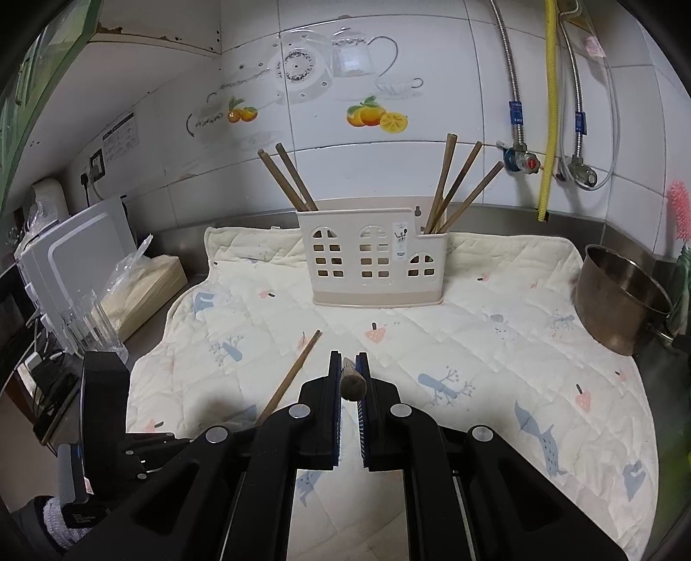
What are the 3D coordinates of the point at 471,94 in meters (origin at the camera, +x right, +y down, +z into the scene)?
(0.207, -0.325, 0.306)

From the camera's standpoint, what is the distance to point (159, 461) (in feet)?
0.39

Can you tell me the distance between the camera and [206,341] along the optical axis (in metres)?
0.34

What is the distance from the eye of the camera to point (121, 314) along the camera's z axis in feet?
1.17

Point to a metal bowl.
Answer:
(618, 298)

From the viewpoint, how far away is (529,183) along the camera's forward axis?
0.36 m

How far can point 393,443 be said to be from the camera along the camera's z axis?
0.07m

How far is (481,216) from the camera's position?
40.1 centimetres

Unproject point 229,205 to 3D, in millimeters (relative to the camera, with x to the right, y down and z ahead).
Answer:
(-235, -181, 487)

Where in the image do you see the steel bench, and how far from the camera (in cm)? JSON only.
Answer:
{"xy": [182, 237], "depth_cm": 51.6}

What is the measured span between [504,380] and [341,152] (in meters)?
0.41

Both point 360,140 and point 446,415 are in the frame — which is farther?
point 360,140

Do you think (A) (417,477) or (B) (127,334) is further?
(B) (127,334)

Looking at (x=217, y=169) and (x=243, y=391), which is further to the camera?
(x=217, y=169)

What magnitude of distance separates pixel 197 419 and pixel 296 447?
9.37 inches

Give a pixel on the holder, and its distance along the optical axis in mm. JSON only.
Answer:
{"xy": [372, 259], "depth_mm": 336}

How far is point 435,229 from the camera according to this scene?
0.31 metres

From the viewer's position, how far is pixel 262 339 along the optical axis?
33.7cm

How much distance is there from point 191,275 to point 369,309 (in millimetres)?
447

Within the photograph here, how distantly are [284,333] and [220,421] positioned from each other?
0.483ft
